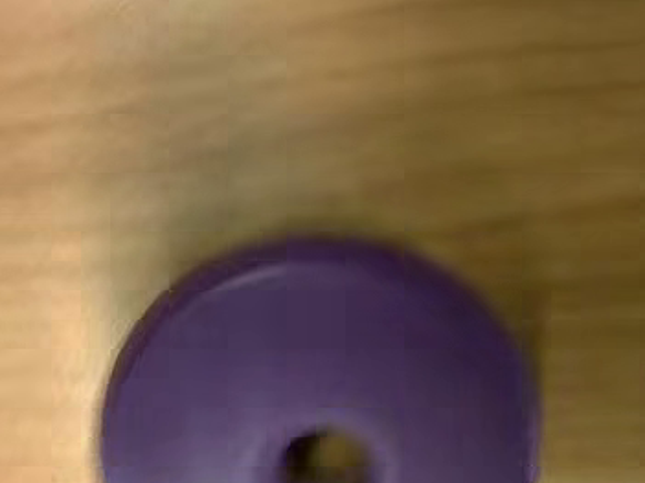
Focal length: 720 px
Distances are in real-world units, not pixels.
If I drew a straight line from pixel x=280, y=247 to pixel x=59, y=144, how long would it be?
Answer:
Approx. 1.6 inches.
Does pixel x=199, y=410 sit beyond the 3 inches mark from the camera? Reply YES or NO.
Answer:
YES.
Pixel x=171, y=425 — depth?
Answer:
Approx. 4.5 inches.
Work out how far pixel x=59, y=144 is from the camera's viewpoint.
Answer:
Approx. 5.0 inches.
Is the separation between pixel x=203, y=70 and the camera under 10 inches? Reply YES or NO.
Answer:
YES.
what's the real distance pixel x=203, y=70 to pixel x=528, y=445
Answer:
Approx. 3.2 inches.
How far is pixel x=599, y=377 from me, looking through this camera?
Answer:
Approx. 5.2 inches.
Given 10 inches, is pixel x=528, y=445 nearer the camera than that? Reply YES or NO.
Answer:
YES.
